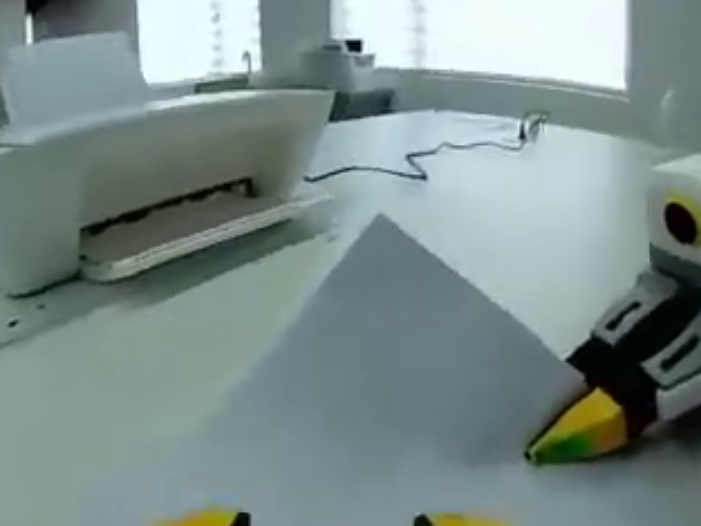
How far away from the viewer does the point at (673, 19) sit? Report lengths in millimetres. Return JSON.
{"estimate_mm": 1628}

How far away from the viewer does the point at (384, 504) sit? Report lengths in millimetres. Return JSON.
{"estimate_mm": 204}

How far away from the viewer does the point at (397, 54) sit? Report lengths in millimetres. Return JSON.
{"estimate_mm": 2714}

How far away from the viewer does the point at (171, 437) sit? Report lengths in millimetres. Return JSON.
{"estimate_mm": 244}

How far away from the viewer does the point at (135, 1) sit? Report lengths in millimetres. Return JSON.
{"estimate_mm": 4169}

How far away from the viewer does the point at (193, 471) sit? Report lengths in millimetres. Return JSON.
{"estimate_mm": 220}

